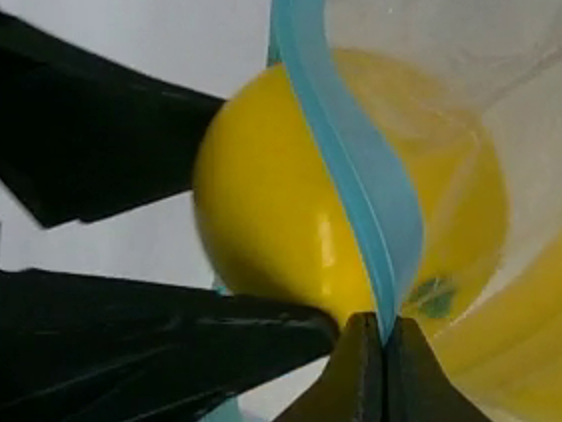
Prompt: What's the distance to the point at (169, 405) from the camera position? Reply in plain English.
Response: The image puts the point at (169, 405) at a depth of 17.5 cm.

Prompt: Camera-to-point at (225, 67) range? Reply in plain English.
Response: Relative to the camera, the point at (225, 67) sits at a depth of 51.3 cm.

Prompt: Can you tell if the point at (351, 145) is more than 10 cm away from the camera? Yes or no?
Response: Yes.

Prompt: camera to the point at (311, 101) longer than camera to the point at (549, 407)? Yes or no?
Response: No.

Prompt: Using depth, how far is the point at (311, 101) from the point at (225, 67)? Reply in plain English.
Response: Measured point to point, the point at (311, 101) and the point at (225, 67) are 35.2 cm apart.

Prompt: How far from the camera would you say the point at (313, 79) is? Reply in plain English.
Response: The camera sees the point at (313, 79) at a depth of 17.1 cm.

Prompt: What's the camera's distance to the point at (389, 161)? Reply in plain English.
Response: The point at (389, 161) sits 16.4 cm from the camera.

